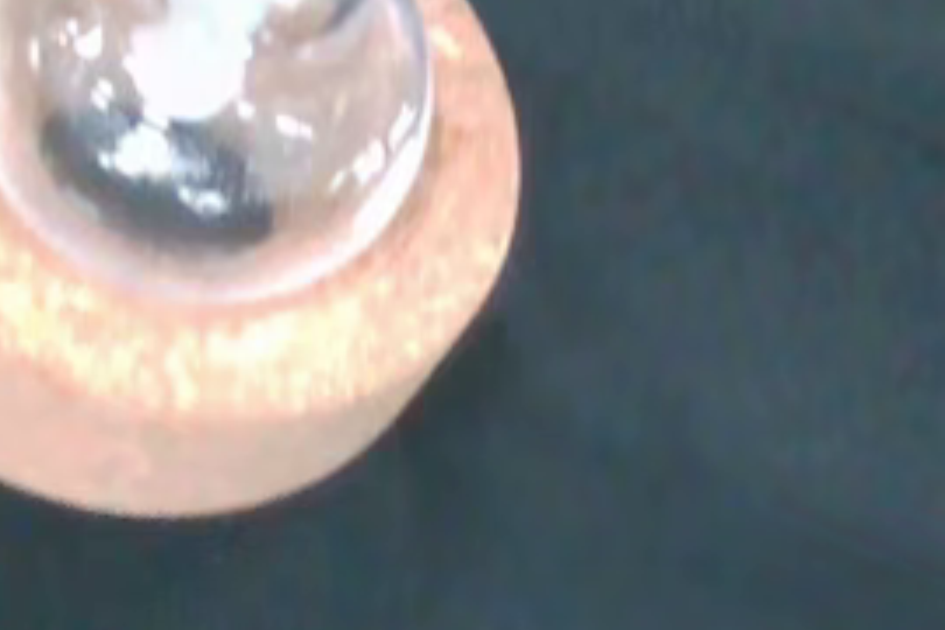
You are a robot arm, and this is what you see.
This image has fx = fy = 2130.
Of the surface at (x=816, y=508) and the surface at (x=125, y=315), the surface at (x=816, y=508) is lower.
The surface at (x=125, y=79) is 40 mm above the work surface.
